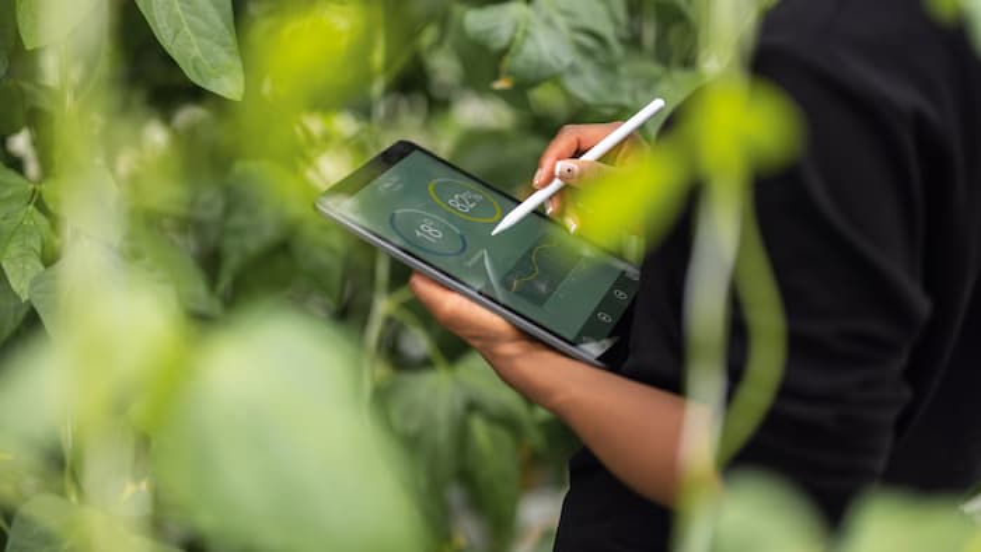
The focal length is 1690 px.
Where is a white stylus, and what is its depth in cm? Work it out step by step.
Position in the image: (585, 157)
Opposite edges: (491, 234), (663, 100)
Apparent span = sqrt((663 - 491)**2 + (234 - 100)**2) = 218 px
True span ~ 15.5 cm
Depth = focal length * true span / apparent span = 1690 * 15.5 / 218 = 120.2 cm
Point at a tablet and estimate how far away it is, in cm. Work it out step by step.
Position in the image: (482, 262)
Opposite edges: (351, 175), (625, 324)
Apparent span = sqrt((625 - 351)**2 + (324 - 175)**2) = 312 px
True span ~ 23.5 cm
Depth = focal length * true span / apparent span = 1690 * 23.5 / 312 = 127.3 cm
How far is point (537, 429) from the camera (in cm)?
169.2
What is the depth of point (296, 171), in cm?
149.6
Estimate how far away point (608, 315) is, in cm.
124.4
